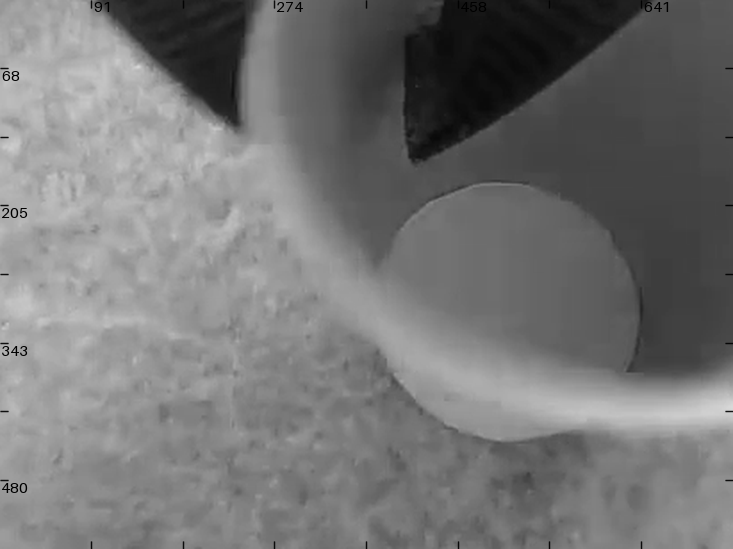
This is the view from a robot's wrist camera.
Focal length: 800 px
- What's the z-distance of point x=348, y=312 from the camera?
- 6.5 inches
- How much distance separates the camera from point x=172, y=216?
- 6.8 inches
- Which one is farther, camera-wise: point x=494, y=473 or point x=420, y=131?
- Point x=494, y=473
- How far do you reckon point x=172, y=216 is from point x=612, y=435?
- 4.0 inches
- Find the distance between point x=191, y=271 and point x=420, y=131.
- 2.6 inches
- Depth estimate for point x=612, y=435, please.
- 6.2 inches
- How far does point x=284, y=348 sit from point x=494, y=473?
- 1.9 inches
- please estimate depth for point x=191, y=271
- 6.6 inches
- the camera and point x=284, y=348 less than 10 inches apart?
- Yes
